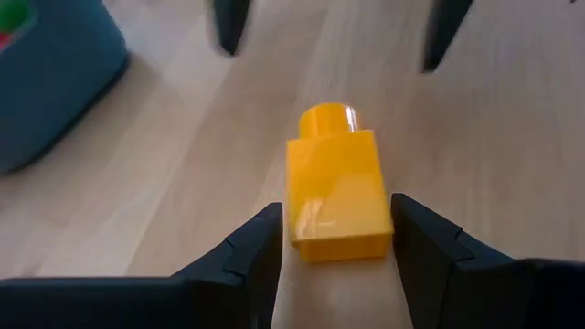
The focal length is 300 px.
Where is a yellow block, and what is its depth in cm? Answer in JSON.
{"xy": [340, 227], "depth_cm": 9.2}
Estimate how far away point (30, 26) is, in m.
0.14
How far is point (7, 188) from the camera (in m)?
0.17
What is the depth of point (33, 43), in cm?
14.6
